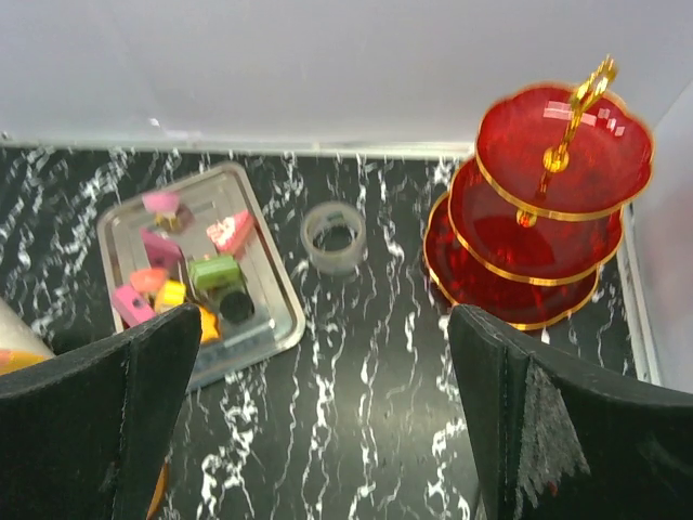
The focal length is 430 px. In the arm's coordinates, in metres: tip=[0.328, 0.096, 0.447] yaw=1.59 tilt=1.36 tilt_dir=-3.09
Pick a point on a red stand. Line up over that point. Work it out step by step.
Red stand: at (541, 207)
Where the gripper would land: (377, 436)
Gap right in the picture: about 0.163 m
Gap up in the picture: about 0.162 m
Picture right, in the arm's axes = (cos(yaw), sin(yaw)) = (cos(1.59), sin(1.59)) = (-0.019, 1.000)
Picture up, in the arm's axes = (-sin(yaw), cos(yaw)) = (-1.000, -0.019)
Move = gap right * picture right + gap up * picture up = 0.163 * (-0.019, 1.000) + 0.162 * (-1.000, -0.019) = (-0.165, 0.160) m
New position = tip + move = (0.328, 0.096) + (-0.165, 0.160) = (0.163, 0.256) m
Length of the move = sqrt((-0.165)^2 + 0.160^2) = 0.230 m
Lined up before moving (within 0.02 m)? 0.230 >= 0.02, so no
